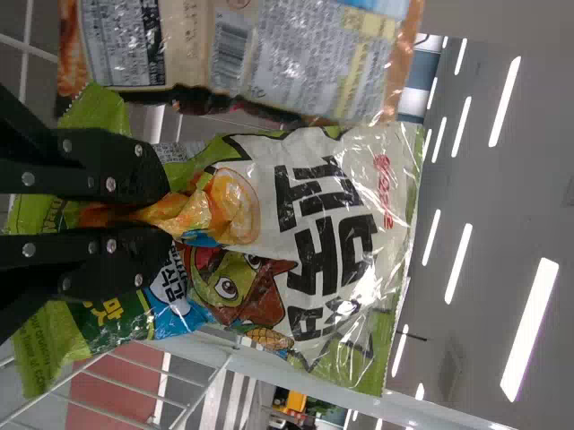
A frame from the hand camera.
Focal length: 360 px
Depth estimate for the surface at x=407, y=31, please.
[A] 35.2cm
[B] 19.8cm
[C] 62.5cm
B
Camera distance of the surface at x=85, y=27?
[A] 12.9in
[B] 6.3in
B
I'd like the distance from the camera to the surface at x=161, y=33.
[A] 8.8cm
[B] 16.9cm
B
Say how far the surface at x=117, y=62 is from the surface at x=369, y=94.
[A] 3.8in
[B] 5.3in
B
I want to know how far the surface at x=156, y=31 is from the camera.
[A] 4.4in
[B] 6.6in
B
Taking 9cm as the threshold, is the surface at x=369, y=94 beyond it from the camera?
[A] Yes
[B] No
A
